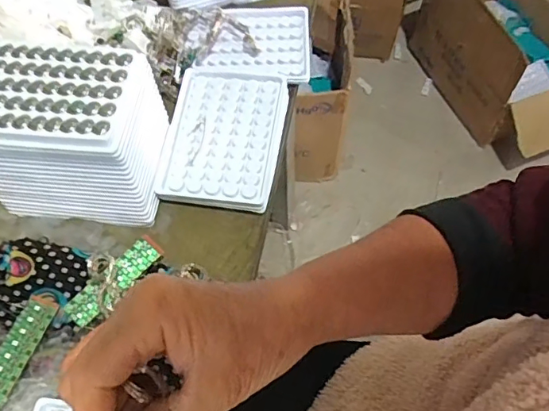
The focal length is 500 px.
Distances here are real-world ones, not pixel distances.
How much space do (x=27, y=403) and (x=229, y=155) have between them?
0.246m

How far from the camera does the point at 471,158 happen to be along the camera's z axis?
1266 millimetres

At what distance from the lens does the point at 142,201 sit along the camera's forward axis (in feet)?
1.325

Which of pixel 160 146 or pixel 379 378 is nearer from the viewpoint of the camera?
pixel 160 146

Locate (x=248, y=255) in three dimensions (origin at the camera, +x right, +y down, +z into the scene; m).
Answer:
(-0.022, 0.042, 0.413)

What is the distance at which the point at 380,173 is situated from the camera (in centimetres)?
127.9

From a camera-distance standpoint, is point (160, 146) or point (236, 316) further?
point (160, 146)

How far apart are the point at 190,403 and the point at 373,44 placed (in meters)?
1.365

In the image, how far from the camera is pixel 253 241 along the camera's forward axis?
1.374ft

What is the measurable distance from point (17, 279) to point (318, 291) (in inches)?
10.72

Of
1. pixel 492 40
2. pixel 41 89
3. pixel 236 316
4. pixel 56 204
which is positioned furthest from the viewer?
pixel 492 40

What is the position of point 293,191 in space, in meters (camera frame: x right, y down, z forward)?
(0.047, -0.032, 1.233)

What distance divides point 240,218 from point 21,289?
184 millimetres

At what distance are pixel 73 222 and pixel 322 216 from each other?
2.719 ft

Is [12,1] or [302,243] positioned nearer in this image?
[12,1]

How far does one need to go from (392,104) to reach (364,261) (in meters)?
1.207

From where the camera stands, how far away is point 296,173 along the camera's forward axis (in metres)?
1.231

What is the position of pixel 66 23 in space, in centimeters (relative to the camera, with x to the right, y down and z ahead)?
(-19.6, -17.0, 49.0)

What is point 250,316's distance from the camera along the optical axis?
0.228 metres

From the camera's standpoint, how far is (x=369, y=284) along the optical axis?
0.273 metres

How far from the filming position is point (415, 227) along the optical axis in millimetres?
316

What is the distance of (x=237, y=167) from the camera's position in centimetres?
43.5

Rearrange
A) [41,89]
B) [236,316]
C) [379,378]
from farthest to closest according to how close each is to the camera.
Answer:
[379,378] → [41,89] → [236,316]
